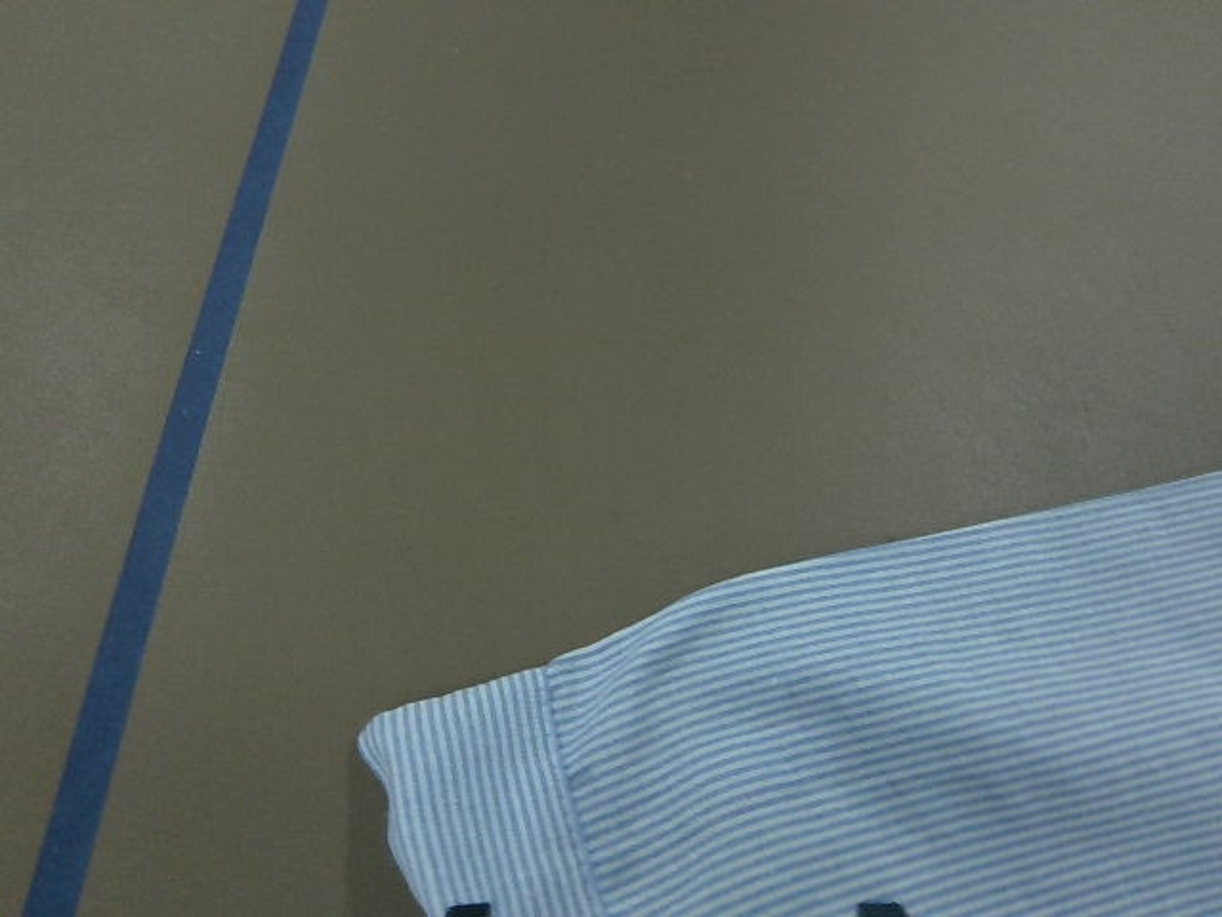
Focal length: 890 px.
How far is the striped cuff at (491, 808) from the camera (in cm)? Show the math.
True span ≈ 3.6 cm
Edges: (388, 832), (567, 791)
Apparent span = √((567 − 388)² + (832 − 791)²) = 184 px
Depth = focal length × true span / apparent span = 890 × 3.6 / 184 = 17.4 cm
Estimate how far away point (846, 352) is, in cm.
25.6
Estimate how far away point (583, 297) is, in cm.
25.8
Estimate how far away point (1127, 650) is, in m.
0.217
